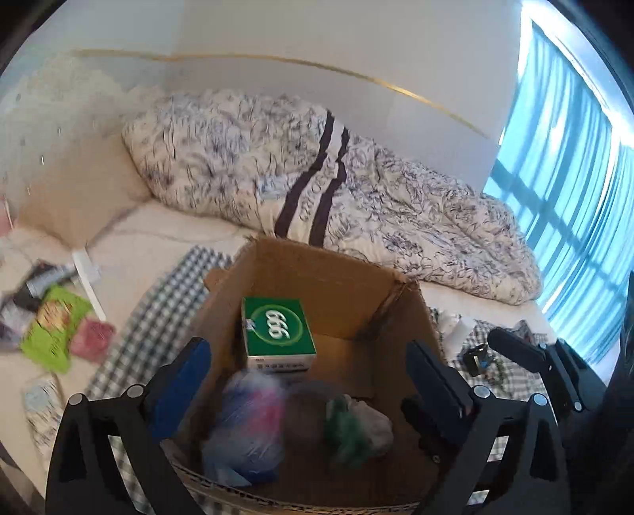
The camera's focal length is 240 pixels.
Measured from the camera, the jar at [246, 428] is 18.3 centimetres away.
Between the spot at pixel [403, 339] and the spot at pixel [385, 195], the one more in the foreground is the spot at pixel [403, 339].
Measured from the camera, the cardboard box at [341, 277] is 31.4 centimetres away.
